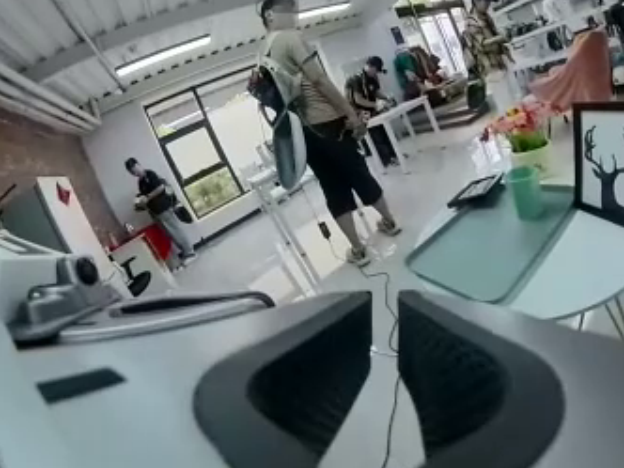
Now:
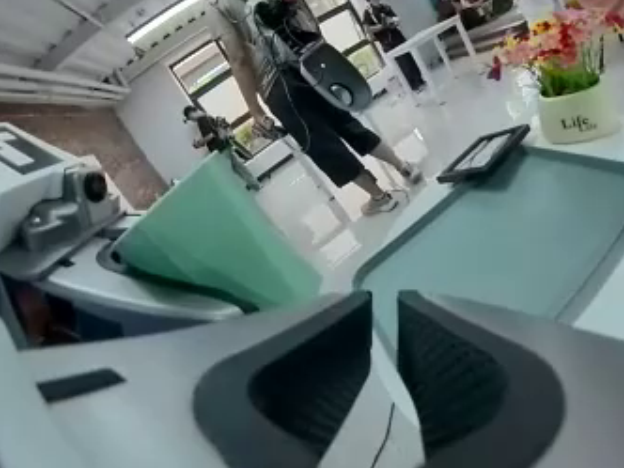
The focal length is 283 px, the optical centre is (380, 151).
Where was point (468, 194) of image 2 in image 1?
[470, 213]
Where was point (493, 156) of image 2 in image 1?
[485, 189]
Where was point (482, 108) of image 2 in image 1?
[442, 178]
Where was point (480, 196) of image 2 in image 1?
[478, 213]
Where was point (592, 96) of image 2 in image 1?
[544, 153]
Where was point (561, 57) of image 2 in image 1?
[526, 129]
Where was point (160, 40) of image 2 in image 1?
[141, 79]
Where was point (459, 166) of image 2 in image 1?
[462, 196]
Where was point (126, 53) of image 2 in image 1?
[106, 85]
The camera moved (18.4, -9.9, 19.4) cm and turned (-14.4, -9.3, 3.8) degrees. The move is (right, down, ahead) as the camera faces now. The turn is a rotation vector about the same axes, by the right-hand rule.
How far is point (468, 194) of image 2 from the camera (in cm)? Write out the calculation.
Match in image 1: (470, 213)
Lens distortion: small
With the camera's turn undone = (470, 213) rotated by (14.4, 9.3, -3.8) degrees = (523, 135)
Shift in y = 135 - 194 = -59 px
Pixels from centre = 135 - 151 = -16 px
Depth = (focal length * move down - pixels from centre * move ahead) / shift = (283 * (-9.9) - (-16) * 19.4) / (-59) = (-2801.7 - (-310.4)) / (-59) = -2491.3 / (-59) = 42.2 cm
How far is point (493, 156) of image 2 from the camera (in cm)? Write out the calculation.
Match in image 1: (485, 189)
Lens distortion: small
With the camera's turn undone = (485, 189) rotated by (14.4, 9.3, -3.8) degrees = (542, 108)
Shift in x = 542 - 493 = 49 px
Pixels from centre = 542 - 380 = 162 px
Depth = (focal length * move right - pixels from centre * move ahead) / shift = (283 * 18.4 - 162 * 19.4) / 49 = (5207.2 - 3142.8) / 49 = 2064.4 / 49 = 42.1 cm
